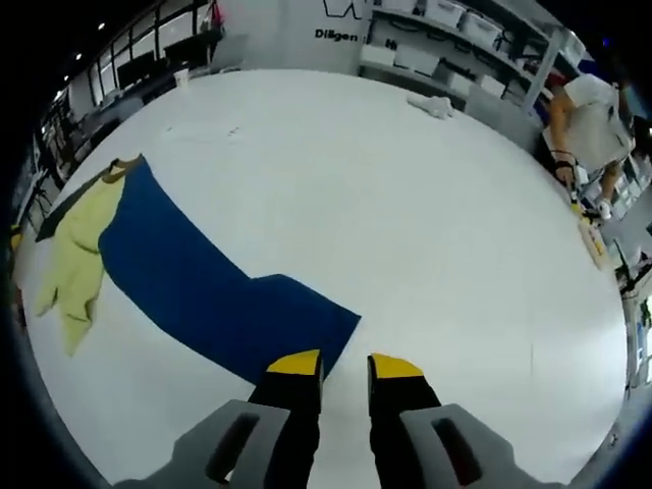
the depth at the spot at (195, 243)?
Approximately 18.1 centimeters.
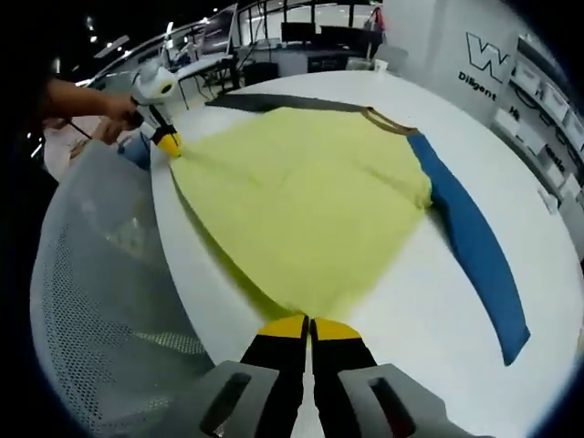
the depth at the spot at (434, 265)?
Approximately 18.1 centimeters.
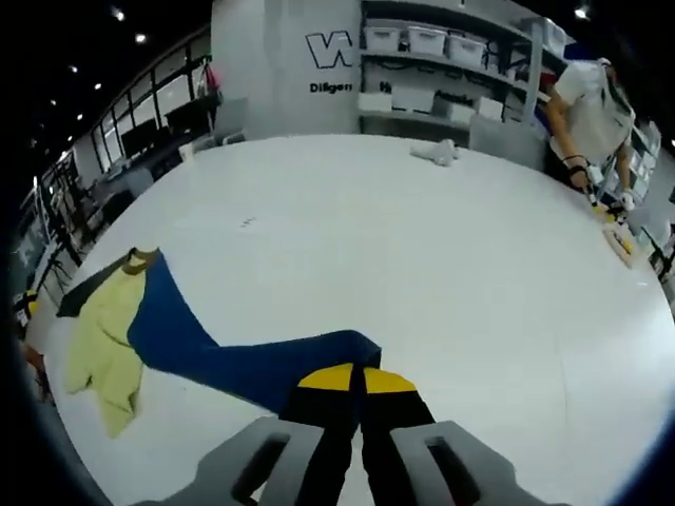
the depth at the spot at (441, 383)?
Approximately 18.0 centimeters.
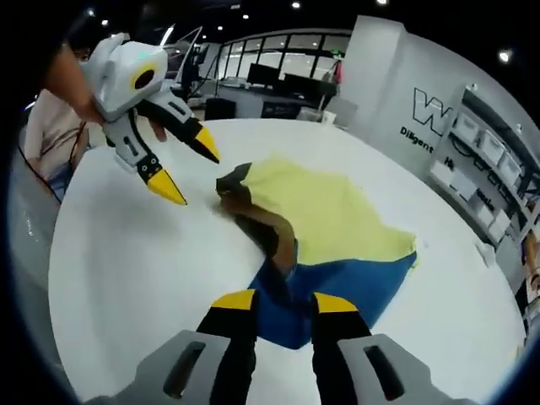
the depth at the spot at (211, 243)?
Approximately 18.9 centimeters.
